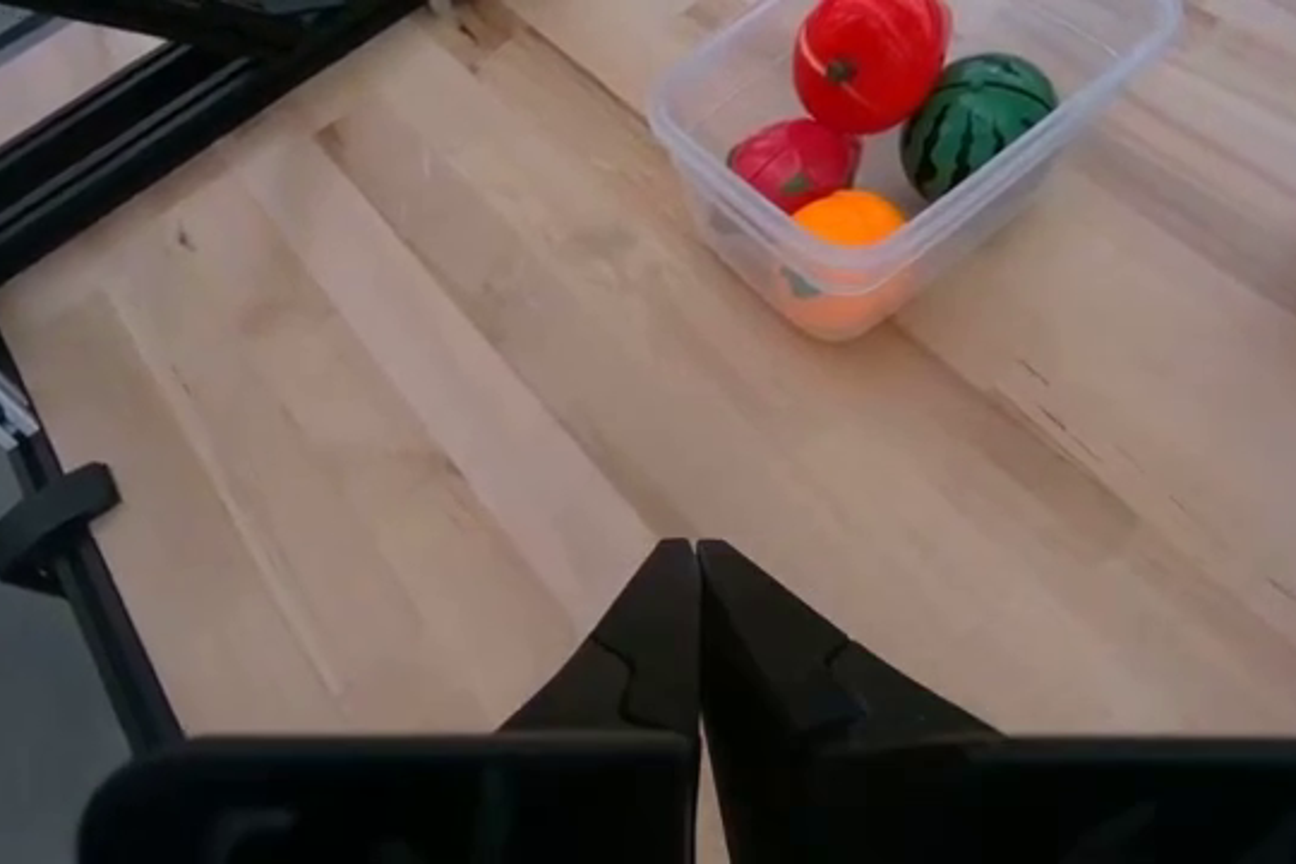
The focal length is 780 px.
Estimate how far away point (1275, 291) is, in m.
0.312
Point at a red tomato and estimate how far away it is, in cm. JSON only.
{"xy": [872, 56], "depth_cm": 29.2}
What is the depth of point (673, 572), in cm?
9.2
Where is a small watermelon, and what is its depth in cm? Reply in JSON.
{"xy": [966, 114], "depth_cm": 29.9}
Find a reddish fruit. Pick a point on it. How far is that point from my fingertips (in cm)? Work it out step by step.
Where the fingertips would meet: pixel (707, 571), depth ~ 10.9 cm
Reddish fruit: pixel (793, 164), depth ~ 31.6 cm
Ahead = object depth - fingertip depth = 31.6 - 10.9 = 20.7 cm
Right of the fingertips ~ 5.5 cm
Down from the fingertips ~ -13.1 cm
Total distance = sqrt(ahead**2 + right**2 + down**2) = sqrt(20.7**2 + 5.5**2 + (-13.1)**2) = 25.1 cm
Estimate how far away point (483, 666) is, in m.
0.302
